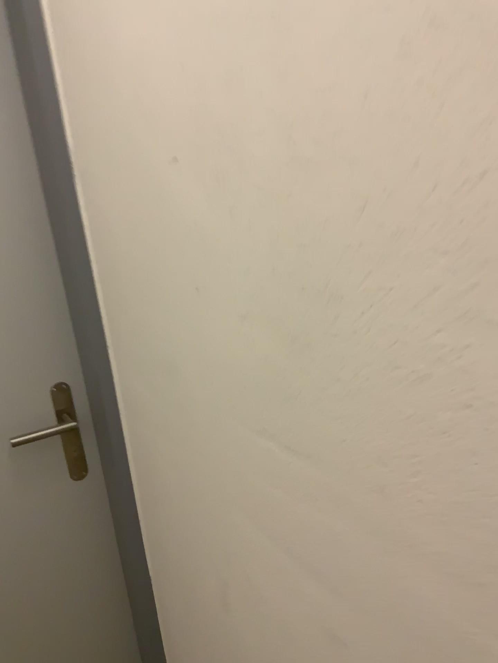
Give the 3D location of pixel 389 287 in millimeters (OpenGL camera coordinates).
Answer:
(108, 28, -421)

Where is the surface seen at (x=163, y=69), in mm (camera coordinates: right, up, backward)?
(-99, 299, -646)

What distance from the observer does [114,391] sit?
109 cm

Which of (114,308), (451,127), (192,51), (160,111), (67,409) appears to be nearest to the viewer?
(451,127)

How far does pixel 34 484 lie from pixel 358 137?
105cm

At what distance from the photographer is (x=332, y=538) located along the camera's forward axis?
0.57 metres

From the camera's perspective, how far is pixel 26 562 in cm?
120

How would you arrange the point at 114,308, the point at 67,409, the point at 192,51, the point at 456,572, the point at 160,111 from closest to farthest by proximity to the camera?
the point at 456,572 → the point at 192,51 → the point at 160,111 → the point at 114,308 → the point at 67,409

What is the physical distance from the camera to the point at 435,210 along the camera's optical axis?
0.37 m

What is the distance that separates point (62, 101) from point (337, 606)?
2.87ft

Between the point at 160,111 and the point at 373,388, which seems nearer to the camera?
the point at 373,388

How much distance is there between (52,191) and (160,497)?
614 millimetres

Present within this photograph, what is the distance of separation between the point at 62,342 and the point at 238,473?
588mm

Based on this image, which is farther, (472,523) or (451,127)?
(472,523)

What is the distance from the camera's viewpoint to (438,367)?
1.31 feet

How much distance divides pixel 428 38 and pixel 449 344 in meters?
0.20

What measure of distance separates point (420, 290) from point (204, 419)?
0.46 metres

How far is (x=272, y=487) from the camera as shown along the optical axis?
66cm

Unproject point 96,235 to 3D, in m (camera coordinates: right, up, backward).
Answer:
(-0.27, 0.16, -0.98)

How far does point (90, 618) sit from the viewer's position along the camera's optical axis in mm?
1302

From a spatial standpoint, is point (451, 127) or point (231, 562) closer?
point (451, 127)

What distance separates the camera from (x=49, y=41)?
930 millimetres

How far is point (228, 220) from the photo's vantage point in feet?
1.97
